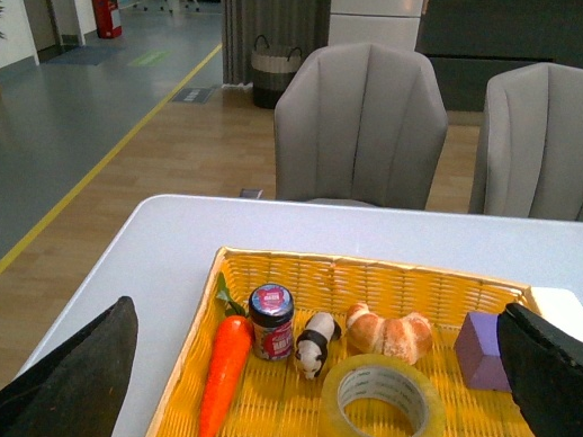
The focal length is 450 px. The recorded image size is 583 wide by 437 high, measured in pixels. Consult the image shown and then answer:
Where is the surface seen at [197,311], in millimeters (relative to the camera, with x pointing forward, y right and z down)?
(473, -100, 99)

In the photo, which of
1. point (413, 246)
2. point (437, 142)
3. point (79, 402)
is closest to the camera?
point (79, 402)

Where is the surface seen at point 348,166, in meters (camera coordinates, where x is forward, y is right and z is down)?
(1.137, 0.141, -0.131)

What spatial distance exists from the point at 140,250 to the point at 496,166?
30.52 inches

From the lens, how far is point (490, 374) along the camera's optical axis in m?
0.466

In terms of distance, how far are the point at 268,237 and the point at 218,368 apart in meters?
0.309

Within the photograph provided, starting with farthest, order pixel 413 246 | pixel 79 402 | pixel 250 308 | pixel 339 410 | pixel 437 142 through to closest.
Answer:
pixel 437 142 > pixel 413 246 > pixel 250 308 > pixel 339 410 > pixel 79 402

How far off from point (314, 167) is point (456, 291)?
64.4 cm

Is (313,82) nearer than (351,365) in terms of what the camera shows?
No

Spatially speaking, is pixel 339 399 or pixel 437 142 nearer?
pixel 339 399

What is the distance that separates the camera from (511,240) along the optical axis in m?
0.753

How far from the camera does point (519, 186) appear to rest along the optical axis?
3.596ft

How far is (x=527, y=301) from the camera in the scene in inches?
21.20

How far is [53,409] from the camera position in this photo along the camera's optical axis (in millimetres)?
67

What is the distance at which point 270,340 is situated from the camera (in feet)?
1.555

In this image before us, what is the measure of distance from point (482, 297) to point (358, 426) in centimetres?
23.0

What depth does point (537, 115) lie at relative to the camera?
104.0cm

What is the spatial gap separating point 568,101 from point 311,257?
0.832m

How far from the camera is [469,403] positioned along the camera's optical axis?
0.469m

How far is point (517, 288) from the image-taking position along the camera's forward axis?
0.551m

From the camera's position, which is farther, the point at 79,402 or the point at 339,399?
the point at 339,399

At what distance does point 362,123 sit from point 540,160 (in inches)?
17.05

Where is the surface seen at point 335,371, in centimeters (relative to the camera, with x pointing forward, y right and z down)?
(43.5, 4.3, 14.7)
